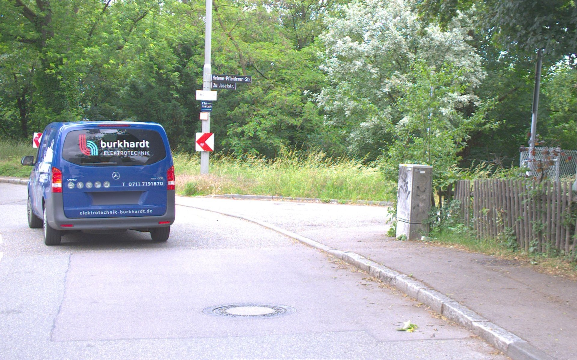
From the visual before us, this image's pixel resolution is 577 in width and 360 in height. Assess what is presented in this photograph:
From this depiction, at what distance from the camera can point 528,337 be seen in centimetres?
741

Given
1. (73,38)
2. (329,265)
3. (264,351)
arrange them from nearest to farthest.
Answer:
(264,351) → (329,265) → (73,38)

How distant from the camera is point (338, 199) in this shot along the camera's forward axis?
25753 mm

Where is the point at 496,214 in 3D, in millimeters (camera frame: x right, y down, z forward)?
(2843, 509, 13922)

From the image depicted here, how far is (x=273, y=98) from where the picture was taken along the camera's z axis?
36.8 meters

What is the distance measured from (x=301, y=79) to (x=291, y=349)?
31124 millimetres

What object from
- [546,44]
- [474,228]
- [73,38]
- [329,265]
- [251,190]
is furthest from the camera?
[73,38]

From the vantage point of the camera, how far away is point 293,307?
9574 mm

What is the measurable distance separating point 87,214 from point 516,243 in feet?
19.1

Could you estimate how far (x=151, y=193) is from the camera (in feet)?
47.7

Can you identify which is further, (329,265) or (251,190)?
(251,190)

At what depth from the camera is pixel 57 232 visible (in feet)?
49.2

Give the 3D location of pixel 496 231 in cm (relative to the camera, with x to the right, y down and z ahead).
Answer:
(283, 74, 1390)

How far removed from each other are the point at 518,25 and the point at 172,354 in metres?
6.48

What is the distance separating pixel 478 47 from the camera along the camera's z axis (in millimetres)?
31085

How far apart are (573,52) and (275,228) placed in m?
7.83

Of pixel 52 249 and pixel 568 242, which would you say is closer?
pixel 568 242

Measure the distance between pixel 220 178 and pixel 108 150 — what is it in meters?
12.5

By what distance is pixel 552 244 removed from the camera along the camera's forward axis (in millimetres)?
12055

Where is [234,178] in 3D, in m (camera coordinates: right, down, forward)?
(-1.37, 0.06, 26.90)

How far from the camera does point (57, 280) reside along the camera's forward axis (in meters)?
11.4

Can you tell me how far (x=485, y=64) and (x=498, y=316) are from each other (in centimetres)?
2353

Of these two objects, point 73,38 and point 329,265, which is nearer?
point 329,265
